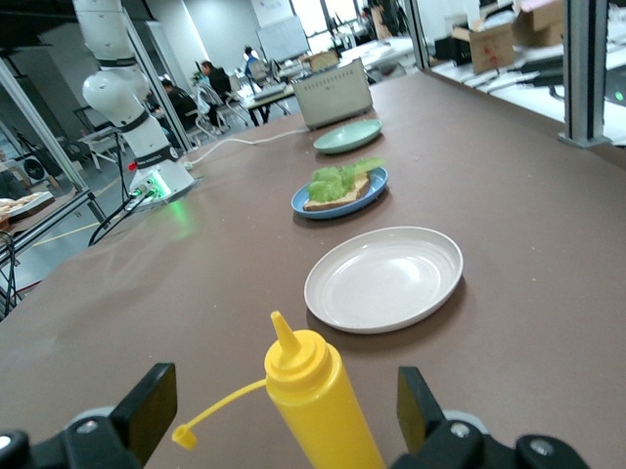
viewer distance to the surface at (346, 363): 39.4cm
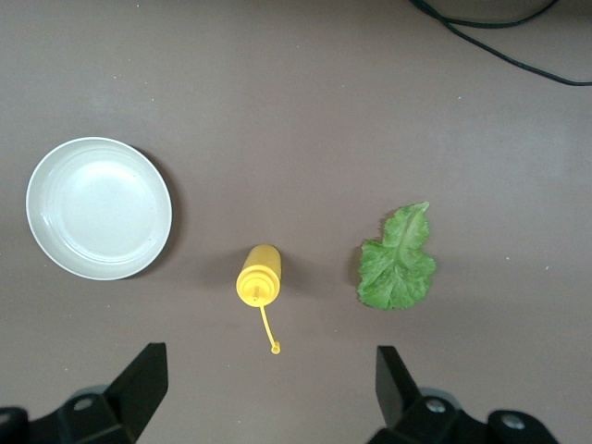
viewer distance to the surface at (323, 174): 51.7cm
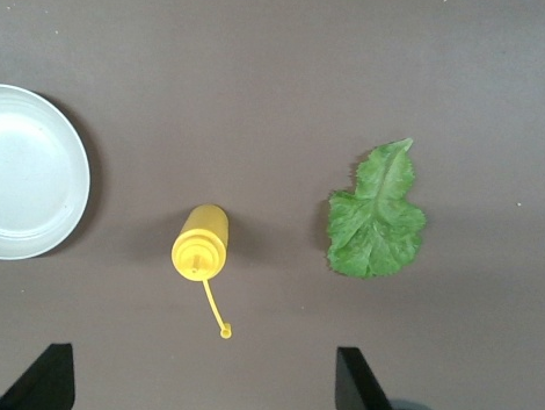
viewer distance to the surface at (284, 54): 50.0cm
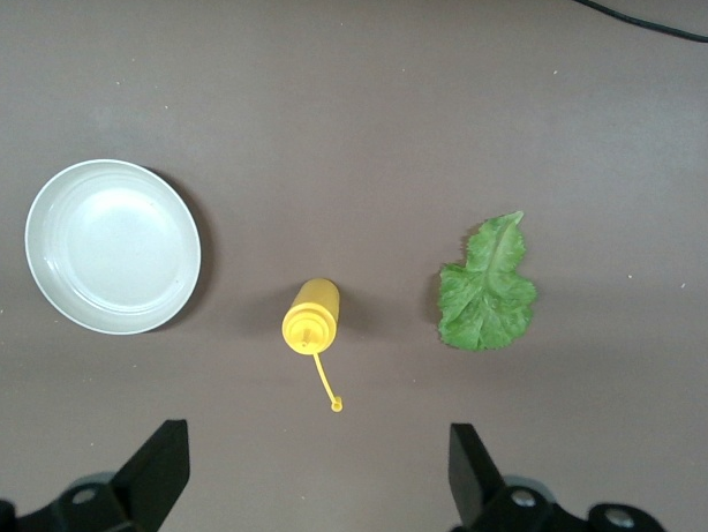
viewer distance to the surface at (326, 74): 49.1cm
